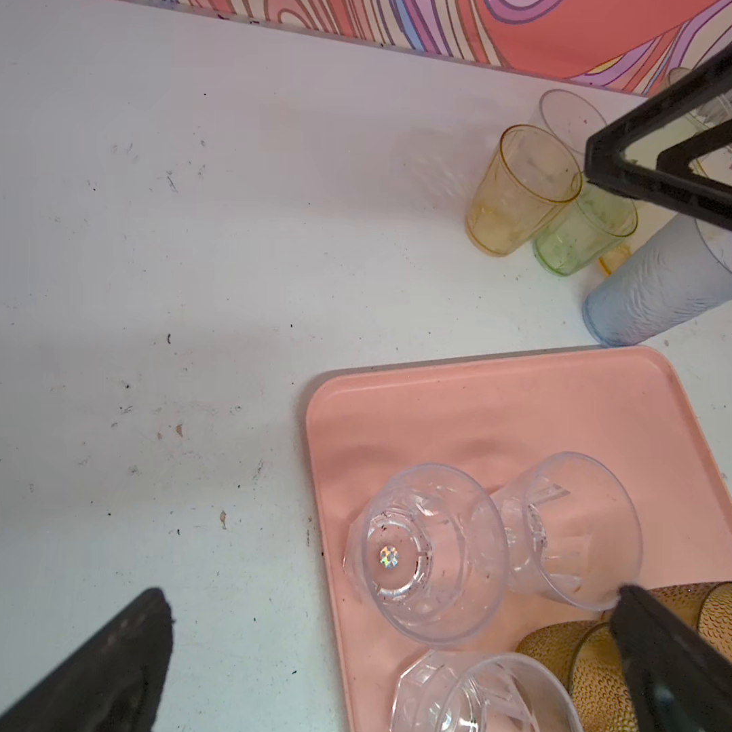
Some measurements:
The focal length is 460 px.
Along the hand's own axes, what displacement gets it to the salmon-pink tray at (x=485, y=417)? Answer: 3.1 inches to the right, 5.0 inches down, 10.1 inches forward
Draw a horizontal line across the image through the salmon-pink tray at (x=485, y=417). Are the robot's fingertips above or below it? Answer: Below
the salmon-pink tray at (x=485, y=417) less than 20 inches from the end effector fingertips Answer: Yep
